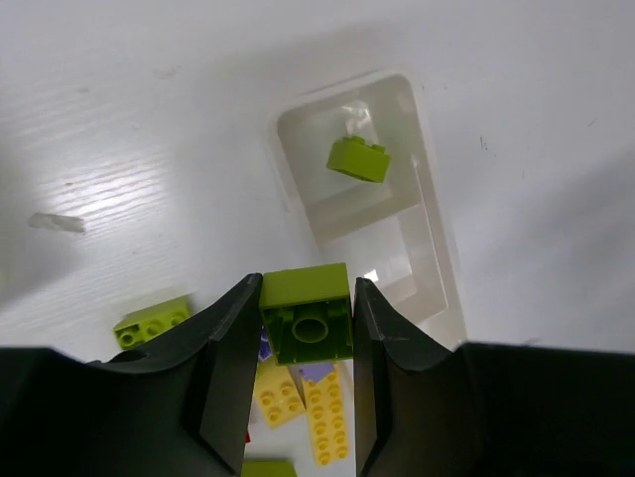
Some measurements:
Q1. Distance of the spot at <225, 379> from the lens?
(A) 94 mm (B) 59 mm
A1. A

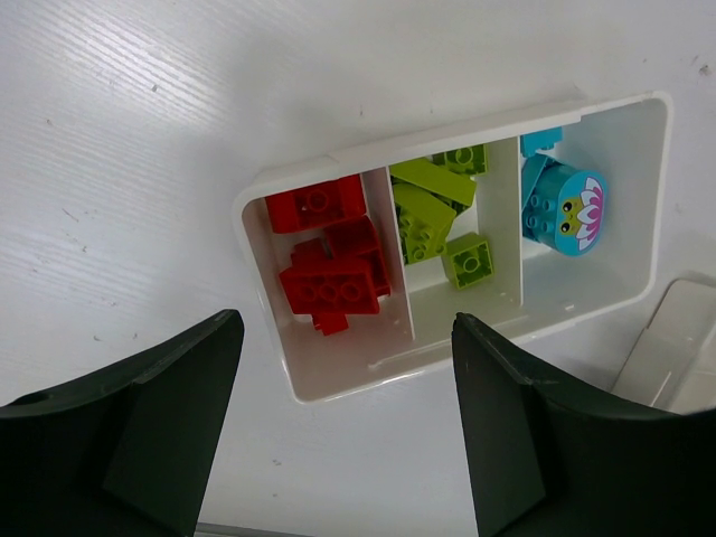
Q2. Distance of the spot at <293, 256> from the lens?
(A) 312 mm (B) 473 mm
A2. A

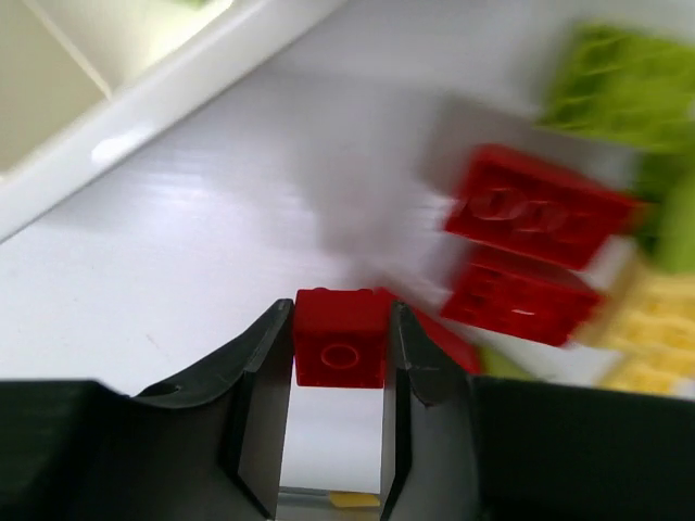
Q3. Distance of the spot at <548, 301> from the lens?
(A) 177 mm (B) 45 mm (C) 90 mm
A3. A

